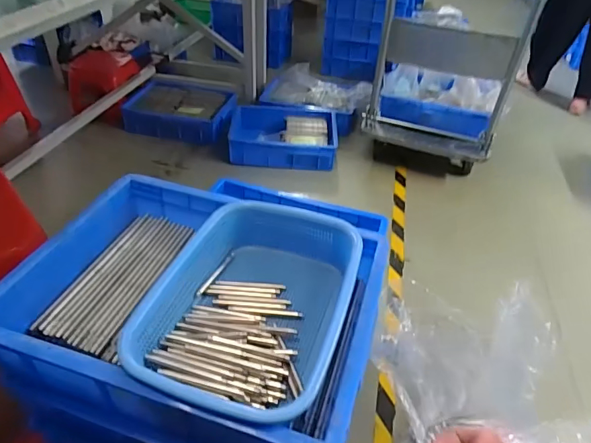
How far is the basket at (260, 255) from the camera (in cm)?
52.1
